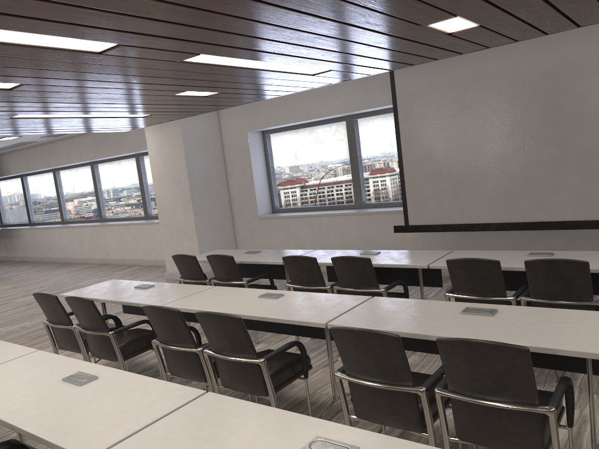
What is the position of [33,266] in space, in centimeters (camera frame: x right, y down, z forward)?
(-661, 104, 1291)

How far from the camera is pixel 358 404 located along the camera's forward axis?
2.65m

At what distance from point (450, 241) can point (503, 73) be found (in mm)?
2242

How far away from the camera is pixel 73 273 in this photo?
431 inches

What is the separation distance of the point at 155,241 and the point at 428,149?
639cm

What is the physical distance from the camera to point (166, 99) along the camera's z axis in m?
4.85

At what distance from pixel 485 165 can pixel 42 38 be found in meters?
4.61

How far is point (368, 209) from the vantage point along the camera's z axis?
7.76m

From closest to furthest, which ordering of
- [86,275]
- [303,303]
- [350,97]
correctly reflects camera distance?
[303,303], [350,97], [86,275]

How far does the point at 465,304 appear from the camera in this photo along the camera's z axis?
307cm

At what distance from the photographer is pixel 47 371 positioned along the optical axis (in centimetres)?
281

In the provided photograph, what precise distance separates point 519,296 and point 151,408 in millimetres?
2577

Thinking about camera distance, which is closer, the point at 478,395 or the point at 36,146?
the point at 478,395

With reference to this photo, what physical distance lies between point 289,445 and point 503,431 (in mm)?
1016

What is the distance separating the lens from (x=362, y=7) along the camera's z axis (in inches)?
103

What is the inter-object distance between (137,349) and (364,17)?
2999 millimetres

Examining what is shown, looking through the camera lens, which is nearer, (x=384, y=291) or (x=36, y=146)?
(x=384, y=291)

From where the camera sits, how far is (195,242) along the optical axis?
8468mm

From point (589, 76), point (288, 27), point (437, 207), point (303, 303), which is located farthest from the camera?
point (437, 207)

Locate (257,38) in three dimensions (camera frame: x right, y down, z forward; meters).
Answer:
(-0.24, -1.07, 2.98)

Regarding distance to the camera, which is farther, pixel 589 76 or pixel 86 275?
pixel 86 275

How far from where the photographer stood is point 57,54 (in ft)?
9.14

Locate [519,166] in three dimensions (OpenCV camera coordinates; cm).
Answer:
(234, -62, 552)
